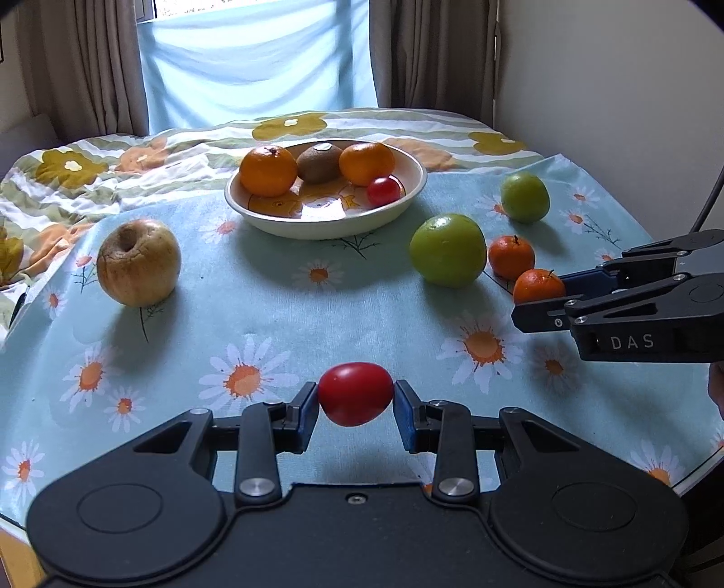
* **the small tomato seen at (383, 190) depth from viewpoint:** 0.294 metres.
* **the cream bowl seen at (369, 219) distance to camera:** 0.260 metres.
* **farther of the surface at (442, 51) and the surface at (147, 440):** The surface at (442, 51).
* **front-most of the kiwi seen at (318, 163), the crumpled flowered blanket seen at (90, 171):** The kiwi.
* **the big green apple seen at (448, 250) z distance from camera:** 0.219 metres.
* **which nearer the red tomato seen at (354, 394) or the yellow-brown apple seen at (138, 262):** The red tomato.
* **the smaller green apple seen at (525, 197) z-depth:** 0.285 metres.
